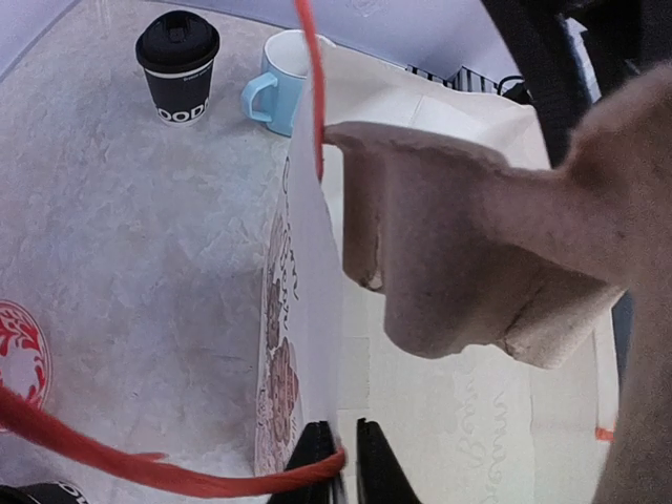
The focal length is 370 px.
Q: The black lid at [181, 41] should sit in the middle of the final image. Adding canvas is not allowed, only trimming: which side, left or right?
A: right
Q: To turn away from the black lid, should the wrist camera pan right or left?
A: right
